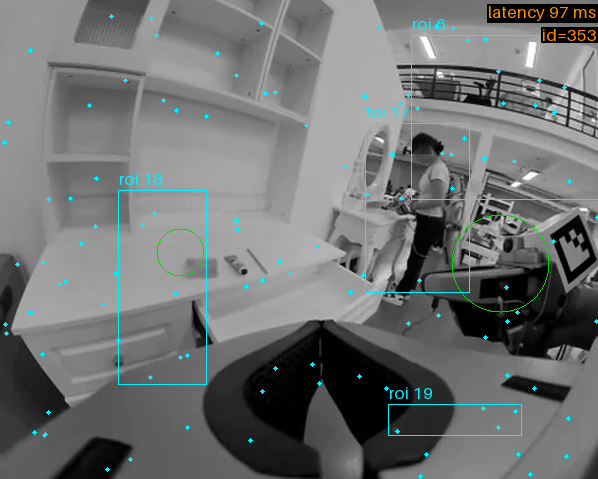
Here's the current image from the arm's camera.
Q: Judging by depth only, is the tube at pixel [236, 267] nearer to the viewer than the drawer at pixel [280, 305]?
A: Yes
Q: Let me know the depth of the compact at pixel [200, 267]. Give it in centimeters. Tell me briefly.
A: The compact at pixel [200, 267] sits about 53.8 centimeters away.
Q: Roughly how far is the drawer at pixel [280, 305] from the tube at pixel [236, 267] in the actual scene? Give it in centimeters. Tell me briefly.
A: Looks like 20.8 centimeters.
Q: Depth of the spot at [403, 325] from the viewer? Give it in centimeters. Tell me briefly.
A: It's about 163.9 centimeters away.
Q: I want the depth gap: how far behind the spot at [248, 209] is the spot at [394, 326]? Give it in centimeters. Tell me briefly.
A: By about 48.1 centimeters.
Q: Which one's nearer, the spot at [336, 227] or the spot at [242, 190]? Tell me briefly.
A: Going with the spot at [242, 190].
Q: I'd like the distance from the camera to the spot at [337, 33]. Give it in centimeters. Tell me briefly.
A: Roughly 96.3 centimeters.
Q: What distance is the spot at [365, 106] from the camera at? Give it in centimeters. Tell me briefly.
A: Close to 147.8 centimeters.
